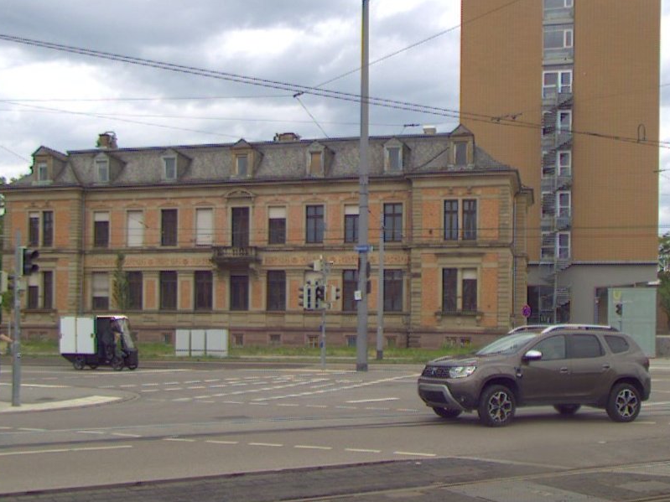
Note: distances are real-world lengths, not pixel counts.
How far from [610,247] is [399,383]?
59641 mm

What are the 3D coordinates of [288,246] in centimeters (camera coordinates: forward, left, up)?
(5468, 309, 25)

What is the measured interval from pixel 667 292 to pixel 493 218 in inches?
1183

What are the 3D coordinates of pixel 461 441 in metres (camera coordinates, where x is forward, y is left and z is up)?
(10.60, -1.65, -2.38)

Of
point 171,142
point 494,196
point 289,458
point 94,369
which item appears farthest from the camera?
point 171,142

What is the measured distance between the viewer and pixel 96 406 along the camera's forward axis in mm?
15212

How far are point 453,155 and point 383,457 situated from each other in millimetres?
53875

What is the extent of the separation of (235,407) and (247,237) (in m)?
40.9

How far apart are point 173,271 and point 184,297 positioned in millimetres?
1953

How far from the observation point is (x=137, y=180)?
57.4 m

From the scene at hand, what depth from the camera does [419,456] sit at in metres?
9.13

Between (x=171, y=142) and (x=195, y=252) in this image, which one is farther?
(x=171, y=142)

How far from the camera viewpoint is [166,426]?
39.1 feet

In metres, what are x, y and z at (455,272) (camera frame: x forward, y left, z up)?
(51.14, -7.48, -1.34)

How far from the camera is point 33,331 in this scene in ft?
190

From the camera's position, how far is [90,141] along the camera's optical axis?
6198cm

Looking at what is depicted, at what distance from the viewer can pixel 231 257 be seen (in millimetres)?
55652

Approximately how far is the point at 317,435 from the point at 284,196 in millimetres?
44475

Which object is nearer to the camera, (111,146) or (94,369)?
(94,369)

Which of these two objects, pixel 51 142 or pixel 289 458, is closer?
pixel 289 458

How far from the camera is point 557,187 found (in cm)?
7738

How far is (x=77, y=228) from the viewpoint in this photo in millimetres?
58394

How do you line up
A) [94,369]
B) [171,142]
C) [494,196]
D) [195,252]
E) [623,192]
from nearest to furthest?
1. [94,369]
2. [494,196]
3. [195,252]
4. [171,142]
5. [623,192]
